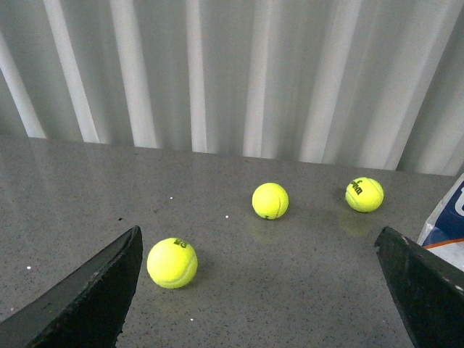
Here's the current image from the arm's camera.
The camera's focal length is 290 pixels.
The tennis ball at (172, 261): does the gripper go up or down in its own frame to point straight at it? down
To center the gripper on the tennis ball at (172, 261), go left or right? left
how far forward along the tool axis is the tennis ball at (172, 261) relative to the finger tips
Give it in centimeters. 19.0 centimeters
